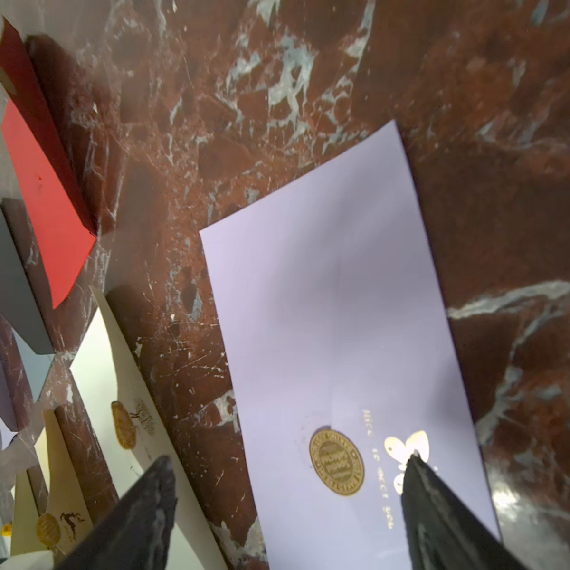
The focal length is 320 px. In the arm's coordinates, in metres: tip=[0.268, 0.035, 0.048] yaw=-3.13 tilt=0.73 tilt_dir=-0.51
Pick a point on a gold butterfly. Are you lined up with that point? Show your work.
Gold butterfly: at (399, 448)
Spot straight below the gripper: (353, 411)
Gap right in the image ~ 0.019 m
Gap up in the image ~ -0.007 m
Image right, in the arm's axes = (cos(yaw), sin(yaw)) = (cos(-3.13), sin(-3.13)) = (-1.000, -0.012)
Image up, in the arm's axes = (-sin(yaw), cos(yaw)) = (0.012, -1.000)
Move = gap right * image right + gap up * image up = 0.019 * (-1.000, -0.012) + (-0.007) * (0.012, -1.000) = (-0.019, 0.007) m
Goal = tip + move = (0.268, 0.035) + (-0.019, 0.007) = (0.249, 0.042) m
Length of the move = sqrt((-0.019)**2 + 0.007**2) = 0.02025 m
Lined up (within 0.02 m)? 0.02025 >= 0.02, so no
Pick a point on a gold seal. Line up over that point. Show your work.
Gold seal: at (336, 458)
Spot straight below the gripper: (353, 411)
Gap right in the image ~ -0.006 m
Gap up in the image ~ -0.021 m
Image right, in the arm's axes = (cos(yaw), sin(yaw)) = (cos(-3.13), sin(-3.13)) = (-1.000, -0.012)
Image up, in the arm's axes = (-sin(yaw), cos(yaw)) = (0.012, -1.000)
Move = gap right * image right + gap up * image up = -0.006 * (-1.000, -0.012) + (-0.021) * (0.012, -1.000) = (0.006, 0.021) m
Goal = tip + move = (0.268, 0.035) + (0.006, 0.021) = (0.274, 0.056) m
Length of the move = sqrt(0.006**2 + 0.021**2) = 0.022 m
Already lined up (within 0.02 m)? 0.022 >= 0.02, so no
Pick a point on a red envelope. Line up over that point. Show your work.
Red envelope: at (57, 210)
Spot straight below the gripper: (353, 411)
Gap right in the image ~ -0.291 m
Gap up in the image ~ 0.089 m
Image right, in the arm's axes = (cos(yaw), sin(yaw)) = (cos(-3.13), sin(-3.13)) = (-1.000, -0.012)
Image up, in the arm's axes = (-sin(yaw), cos(yaw)) = (0.012, -1.000)
Move = gap right * image right + gap up * image up = -0.291 * (-1.000, -0.012) + 0.089 * (0.012, -1.000) = (0.292, -0.086) m
Goal = tip + move = (0.268, 0.035) + (0.292, -0.086) = (0.560, -0.051) m
Length of the move = sqrt(0.292**2 + (-0.086)**2) = 0.304 m
Already lined up (within 0.02 m)? 0.304 >= 0.02, so no
